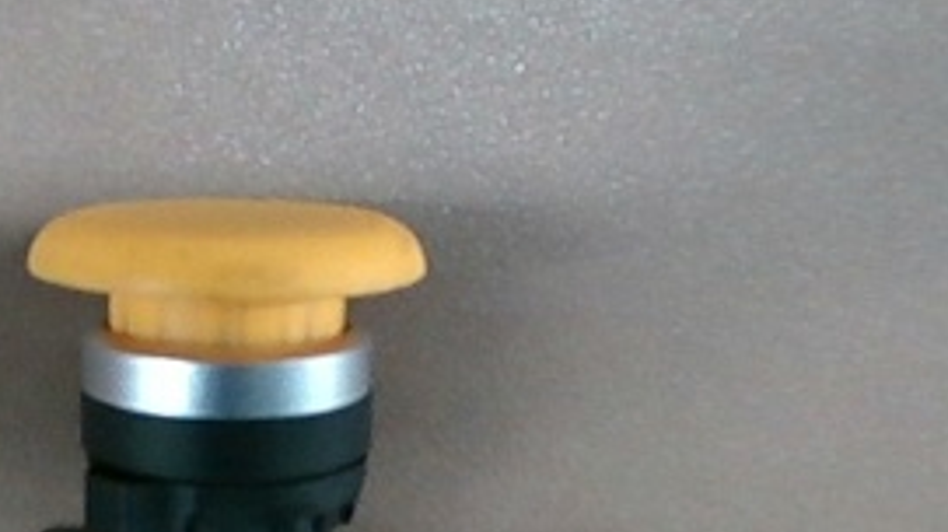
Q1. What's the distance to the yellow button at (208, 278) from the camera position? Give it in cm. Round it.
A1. 13 cm

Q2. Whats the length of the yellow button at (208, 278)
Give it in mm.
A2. 38 mm

